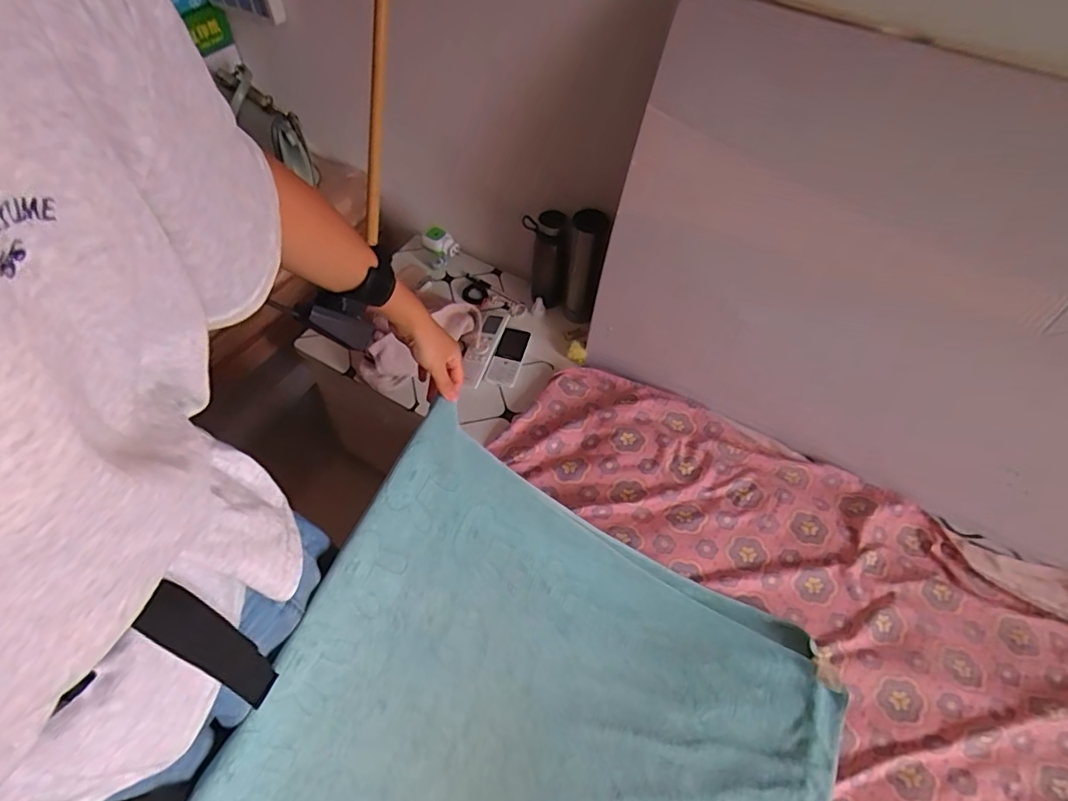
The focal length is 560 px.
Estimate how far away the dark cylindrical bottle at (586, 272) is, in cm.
99.9
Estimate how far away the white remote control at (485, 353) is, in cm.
103.0
